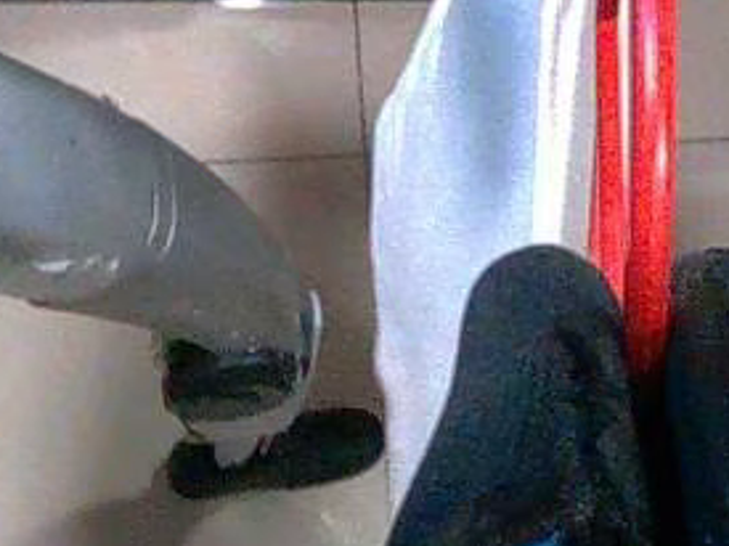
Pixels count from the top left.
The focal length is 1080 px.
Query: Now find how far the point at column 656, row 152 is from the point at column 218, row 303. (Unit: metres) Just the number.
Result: 0.52
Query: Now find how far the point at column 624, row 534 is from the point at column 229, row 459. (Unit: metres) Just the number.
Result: 0.88
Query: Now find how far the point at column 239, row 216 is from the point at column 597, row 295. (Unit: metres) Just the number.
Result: 0.53
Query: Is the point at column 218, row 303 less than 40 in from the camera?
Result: yes
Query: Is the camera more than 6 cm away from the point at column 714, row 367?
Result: yes
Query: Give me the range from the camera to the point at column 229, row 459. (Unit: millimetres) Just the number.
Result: 917
